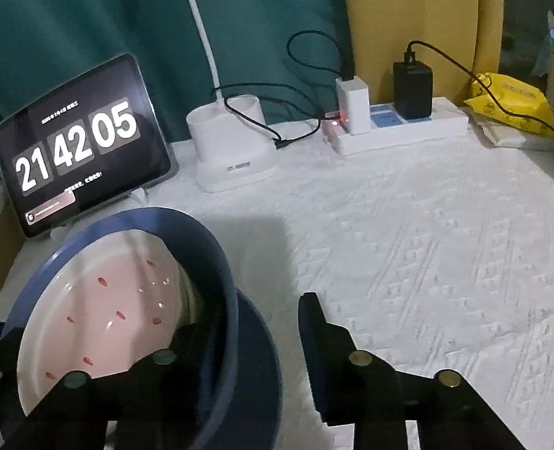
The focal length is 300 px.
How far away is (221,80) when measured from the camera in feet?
1.136

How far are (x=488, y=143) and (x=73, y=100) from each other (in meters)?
0.546

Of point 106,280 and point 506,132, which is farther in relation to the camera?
point 506,132

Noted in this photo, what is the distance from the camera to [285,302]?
23.1cm

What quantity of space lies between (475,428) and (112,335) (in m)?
0.196

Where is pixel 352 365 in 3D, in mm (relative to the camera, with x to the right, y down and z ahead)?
(22, 40, 78)

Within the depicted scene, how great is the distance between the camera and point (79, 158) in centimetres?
32.3

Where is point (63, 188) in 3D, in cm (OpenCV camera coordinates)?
(-28.0, -4.7, 32.4)

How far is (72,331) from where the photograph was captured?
15.0 cm

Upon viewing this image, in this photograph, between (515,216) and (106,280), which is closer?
(106,280)

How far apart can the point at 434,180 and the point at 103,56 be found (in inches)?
17.95

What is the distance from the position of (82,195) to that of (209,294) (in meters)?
0.319

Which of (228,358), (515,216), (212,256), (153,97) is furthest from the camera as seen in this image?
(153,97)

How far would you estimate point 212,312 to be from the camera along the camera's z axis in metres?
0.105

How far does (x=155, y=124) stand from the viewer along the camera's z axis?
1.119 feet

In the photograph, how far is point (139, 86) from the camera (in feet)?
1.064

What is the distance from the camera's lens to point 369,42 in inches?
12.23

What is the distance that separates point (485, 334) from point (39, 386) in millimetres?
292

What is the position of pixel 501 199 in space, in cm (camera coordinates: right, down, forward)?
(23.6, -2.6, 25.2)

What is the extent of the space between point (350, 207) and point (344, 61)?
0.219 meters

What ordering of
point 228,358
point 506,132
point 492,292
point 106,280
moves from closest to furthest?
point 228,358, point 106,280, point 492,292, point 506,132

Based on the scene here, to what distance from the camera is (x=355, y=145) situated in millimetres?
338
